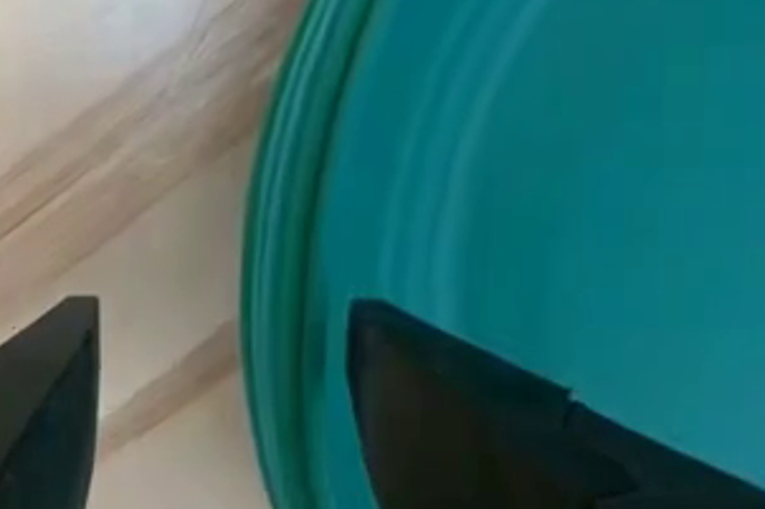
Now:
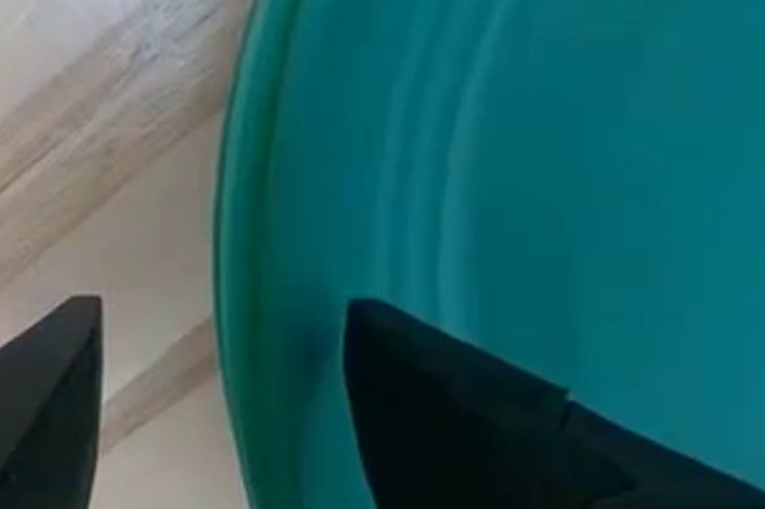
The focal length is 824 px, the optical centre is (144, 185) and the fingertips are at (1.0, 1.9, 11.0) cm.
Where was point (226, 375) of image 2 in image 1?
[252, 374]
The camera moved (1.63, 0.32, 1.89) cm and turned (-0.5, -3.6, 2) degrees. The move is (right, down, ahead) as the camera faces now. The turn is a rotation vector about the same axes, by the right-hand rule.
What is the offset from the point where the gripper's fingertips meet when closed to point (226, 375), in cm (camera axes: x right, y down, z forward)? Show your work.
Same point in image 1: (252, 374)
Lens distortion: small
Corrected for the turn = (252, 374) rotated by (0.5, 3.6, -2) degrees = (311, 364)
Disparity in x = 311 - 226 = 85 px
Pixels from centre = 311 - 144 = 167 px
Depth = (focal length * move right - pixels from centre * move ahead) / disparity = (824 * 1.63 - 167 * 1.89) / 85 = (1343.12 - 315.63) / 85 = 1027.49 / 85 = 12.1 cm
Right of the camera = (x - centre x) * depth / focal length = (226 - 144) * 12.1 / 824 = 1.2 cm
Down from the camera = (y - centre y) * depth / focal length = (375 - 185) * 12.1 / 824 = 2.8 cm
From the fingertips = (right, down, depth) - fingertips = (1.2, 2.8, 12.1) - (1.0, 1.9, 11.0) = (0.2, 0.9, 1.1) cm
Would closing now pinch that exact spot? maybe
